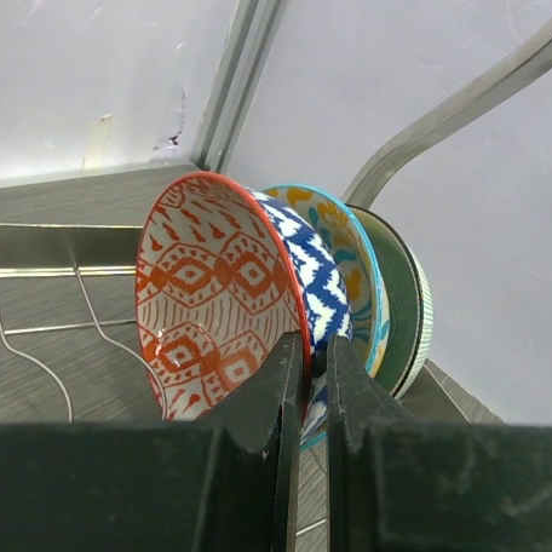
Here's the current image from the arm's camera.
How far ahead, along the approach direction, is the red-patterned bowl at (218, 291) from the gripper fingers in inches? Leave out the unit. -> 2.2
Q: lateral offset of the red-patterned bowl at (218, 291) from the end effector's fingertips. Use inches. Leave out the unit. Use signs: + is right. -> -1.7
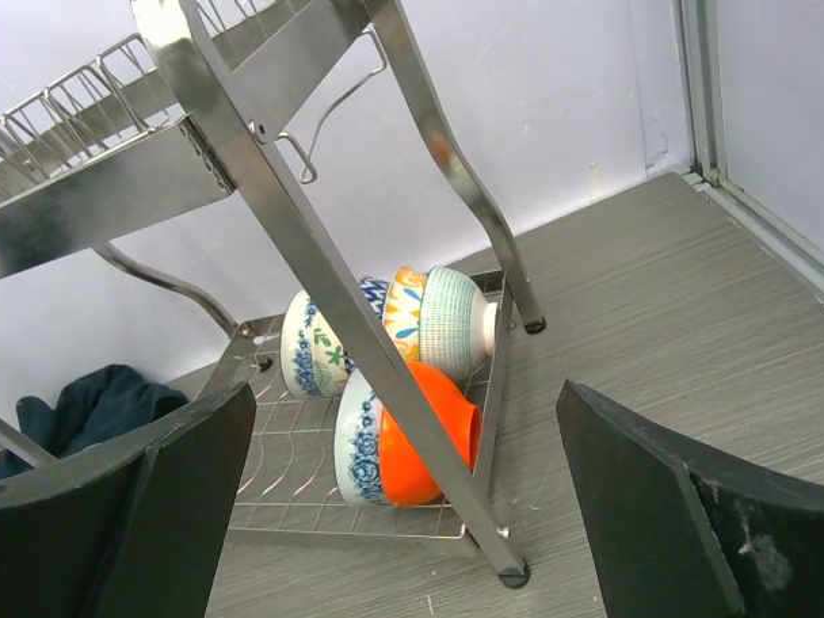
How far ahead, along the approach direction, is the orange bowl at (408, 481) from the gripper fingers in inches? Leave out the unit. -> 3.0
